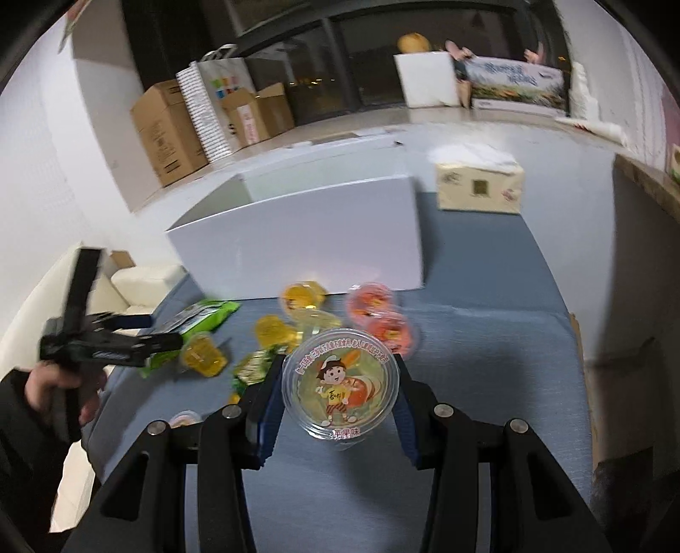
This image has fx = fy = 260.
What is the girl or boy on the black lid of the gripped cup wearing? The lid is clear, not black; the character wears a yellow top.
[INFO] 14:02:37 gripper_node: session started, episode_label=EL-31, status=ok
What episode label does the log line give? EL-31
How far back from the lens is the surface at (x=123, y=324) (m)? Roughly 0.247m from the viewpoint.
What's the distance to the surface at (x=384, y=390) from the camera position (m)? It's roughly 0.095m from the lens.
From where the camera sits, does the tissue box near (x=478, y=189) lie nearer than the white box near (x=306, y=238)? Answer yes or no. No
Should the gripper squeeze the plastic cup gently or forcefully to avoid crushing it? Gently
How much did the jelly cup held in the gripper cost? The photo can't tell.
